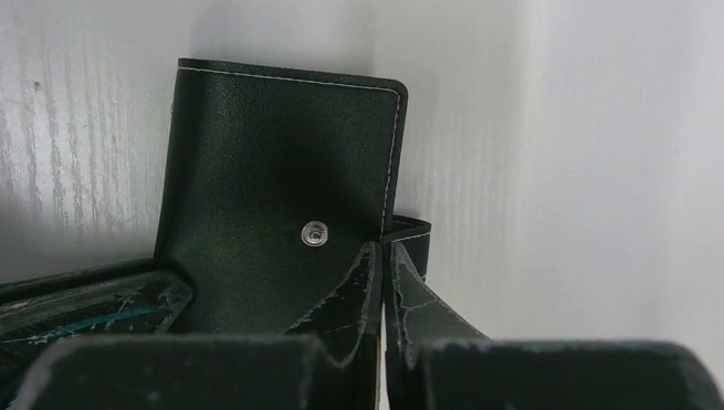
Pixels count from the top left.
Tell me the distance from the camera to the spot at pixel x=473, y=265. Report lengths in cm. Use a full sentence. Measured from the camera, the spot at pixel x=473, y=265 is 19.8 cm away.
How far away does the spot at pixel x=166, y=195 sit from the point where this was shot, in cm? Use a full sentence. The range from the camera to the spot at pixel x=166, y=195 is 15.8 cm.
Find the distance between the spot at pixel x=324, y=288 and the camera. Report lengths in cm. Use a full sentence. The picture puts the spot at pixel x=324, y=288 at a depth of 16.3 cm.
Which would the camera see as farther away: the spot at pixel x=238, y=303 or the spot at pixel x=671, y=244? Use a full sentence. Given the spot at pixel x=238, y=303 and the spot at pixel x=671, y=244, the farther one from the lens is the spot at pixel x=671, y=244.
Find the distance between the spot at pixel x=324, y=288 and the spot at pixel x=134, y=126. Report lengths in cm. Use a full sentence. In the real scene, the spot at pixel x=324, y=288 and the spot at pixel x=134, y=126 are separated by 8.1 cm, point to point.
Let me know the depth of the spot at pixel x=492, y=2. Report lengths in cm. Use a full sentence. The distance from the camera to the spot at pixel x=492, y=2 is 17.8 cm.
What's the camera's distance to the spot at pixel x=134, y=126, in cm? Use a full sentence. The depth at the spot at pixel x=134, y=126 is 15.7 cm.
